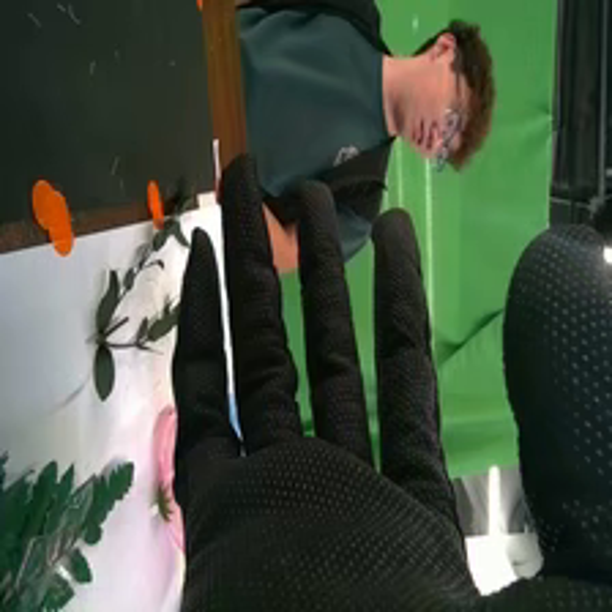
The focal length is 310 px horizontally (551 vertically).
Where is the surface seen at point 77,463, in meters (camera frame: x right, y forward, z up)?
(-0.117, 0.155, -0.045)

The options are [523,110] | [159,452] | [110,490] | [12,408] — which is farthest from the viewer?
[523,110]

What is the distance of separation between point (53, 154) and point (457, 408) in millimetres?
1500

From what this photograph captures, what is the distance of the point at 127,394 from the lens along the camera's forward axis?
19.1 centimetres

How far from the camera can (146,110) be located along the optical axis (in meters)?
0.219

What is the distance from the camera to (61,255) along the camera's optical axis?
0.151 m

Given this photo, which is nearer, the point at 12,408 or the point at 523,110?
the point at 12,408

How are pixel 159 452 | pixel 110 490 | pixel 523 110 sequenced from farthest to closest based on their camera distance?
pixel 523 110 → pixel 159 452 → pixel 110 490

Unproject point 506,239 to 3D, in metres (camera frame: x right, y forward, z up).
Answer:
(0.842, 1.304, 0.155)

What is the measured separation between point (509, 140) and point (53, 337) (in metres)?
1.528

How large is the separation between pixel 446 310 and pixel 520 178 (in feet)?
1.388

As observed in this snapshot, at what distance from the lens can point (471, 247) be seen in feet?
4.340

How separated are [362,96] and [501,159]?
2.859 feet

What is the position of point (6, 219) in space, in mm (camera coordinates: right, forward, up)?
(-125, 127, 20)

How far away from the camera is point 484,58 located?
0.675 metres

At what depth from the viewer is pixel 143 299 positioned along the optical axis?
209mm

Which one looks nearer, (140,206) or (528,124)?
(140,206)

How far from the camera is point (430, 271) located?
4.409 feet

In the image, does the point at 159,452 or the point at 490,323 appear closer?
the point at 159,452

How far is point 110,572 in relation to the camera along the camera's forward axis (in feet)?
0.566

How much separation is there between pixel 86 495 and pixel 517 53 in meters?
1.579

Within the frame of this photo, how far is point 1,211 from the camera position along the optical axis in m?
0.126

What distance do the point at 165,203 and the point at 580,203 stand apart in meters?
2.973
